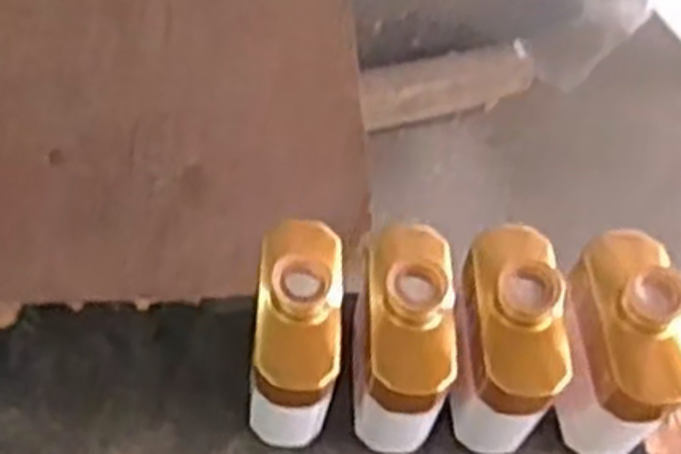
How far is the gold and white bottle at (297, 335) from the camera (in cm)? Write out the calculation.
Edges: (305, 220), (289, 449)
Physical span ≈ 15.5 cm
Apparent span = √((305 - 289)² + (449 - 220)²) = 230 px
Focal length ≈ 1030 px
Distance = focal length × physical span / apparent span = 1030 × 15.5 / 230 = 69.4 cm
